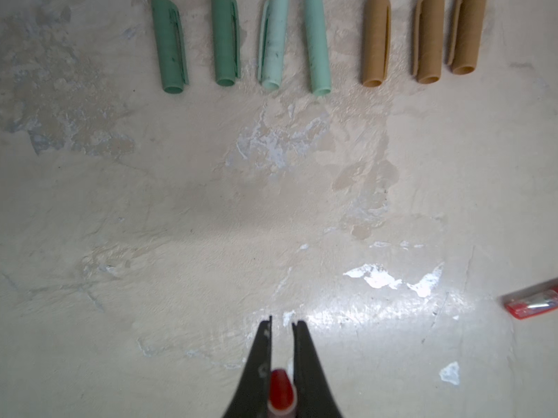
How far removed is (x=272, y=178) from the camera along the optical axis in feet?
0.560

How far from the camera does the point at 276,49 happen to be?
0.151 metres

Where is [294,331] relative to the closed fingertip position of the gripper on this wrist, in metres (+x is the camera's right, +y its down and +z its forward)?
(0.004, -0.005, -0.006)

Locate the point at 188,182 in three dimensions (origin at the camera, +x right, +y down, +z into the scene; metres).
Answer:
(-0.065, -0.018, 0.171)

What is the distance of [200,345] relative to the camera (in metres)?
0.181

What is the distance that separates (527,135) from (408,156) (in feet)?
0.295

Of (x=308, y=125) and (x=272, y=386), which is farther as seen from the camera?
(x=308, y=125)

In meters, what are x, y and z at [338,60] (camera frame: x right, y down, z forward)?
(0.042, -0.099, 0.163)

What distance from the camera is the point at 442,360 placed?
0.597 ft

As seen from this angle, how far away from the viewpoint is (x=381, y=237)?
0.571ft

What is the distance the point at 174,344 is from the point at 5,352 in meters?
0.126

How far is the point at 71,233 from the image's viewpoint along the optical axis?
6.87 inches

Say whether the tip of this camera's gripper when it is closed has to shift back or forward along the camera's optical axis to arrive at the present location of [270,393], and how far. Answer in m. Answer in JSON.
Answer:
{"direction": "back", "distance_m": 0.020}

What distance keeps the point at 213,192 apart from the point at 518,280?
0.239 m

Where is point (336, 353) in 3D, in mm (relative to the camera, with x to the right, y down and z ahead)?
(44, 103, 181)

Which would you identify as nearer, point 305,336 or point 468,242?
point 305,336

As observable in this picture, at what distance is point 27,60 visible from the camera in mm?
165

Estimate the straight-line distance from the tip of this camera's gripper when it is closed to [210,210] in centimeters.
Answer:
10.4

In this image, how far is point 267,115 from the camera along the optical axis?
0.547 feet

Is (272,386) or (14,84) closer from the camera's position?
(272,386)

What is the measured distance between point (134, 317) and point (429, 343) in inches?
8.83

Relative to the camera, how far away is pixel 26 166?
0.171 meters

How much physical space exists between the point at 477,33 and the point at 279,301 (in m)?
0.222

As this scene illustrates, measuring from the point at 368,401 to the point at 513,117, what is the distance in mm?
228

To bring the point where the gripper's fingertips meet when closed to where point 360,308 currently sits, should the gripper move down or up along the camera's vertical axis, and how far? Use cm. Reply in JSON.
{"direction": "down", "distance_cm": 2.3}
